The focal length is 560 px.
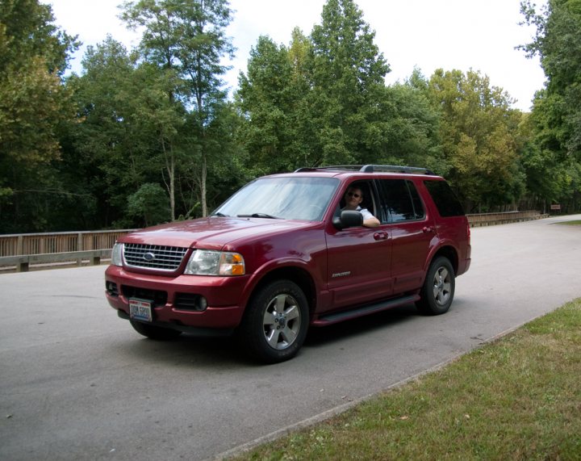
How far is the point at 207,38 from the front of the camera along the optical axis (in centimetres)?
3161

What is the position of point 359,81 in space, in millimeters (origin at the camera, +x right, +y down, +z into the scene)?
(4958, -10729, 40250)

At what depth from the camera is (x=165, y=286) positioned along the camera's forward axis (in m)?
5.22

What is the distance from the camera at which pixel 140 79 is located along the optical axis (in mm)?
32062

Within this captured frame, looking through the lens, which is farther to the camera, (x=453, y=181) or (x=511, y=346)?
(x=453, y=181)

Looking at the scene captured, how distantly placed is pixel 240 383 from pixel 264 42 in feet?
135

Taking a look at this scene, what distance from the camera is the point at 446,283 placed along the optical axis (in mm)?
8305

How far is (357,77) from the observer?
39.8m

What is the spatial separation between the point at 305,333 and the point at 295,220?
126 centimetres

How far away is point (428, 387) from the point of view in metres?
4.51

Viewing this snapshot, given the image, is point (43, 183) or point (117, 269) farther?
point (43, 183)

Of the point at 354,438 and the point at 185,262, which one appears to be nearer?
the point at 354,438

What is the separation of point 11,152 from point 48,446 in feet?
79.3

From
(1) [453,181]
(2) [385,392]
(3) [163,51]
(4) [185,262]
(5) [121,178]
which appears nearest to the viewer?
(2) [385,392]

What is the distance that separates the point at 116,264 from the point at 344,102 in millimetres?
35543

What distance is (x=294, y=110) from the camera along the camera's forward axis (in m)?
42.0

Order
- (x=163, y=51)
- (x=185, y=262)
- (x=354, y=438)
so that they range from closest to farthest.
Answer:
(x=354, y=438), (x=185, y=262), (x=163, y=51)

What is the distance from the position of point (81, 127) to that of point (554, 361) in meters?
37.0

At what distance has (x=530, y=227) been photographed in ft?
126

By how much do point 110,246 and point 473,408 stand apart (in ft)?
57.6

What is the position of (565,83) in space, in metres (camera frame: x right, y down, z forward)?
(17.46, -9.33, 35.59)

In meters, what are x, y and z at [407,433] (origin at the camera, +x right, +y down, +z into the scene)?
(0.76, 1.31, 3.62)

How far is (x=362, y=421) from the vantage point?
150 inches
